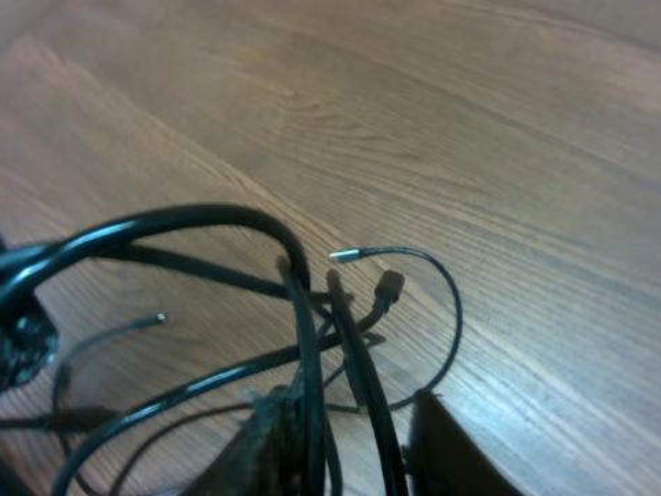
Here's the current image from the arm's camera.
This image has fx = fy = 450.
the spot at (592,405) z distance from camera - 13 inches
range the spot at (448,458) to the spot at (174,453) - 16 inches
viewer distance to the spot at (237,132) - 21 inches
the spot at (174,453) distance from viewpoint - 16 inches
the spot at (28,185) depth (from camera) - 23 inches
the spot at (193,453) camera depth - 16 inches
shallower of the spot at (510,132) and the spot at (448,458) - The spot at (448,458)
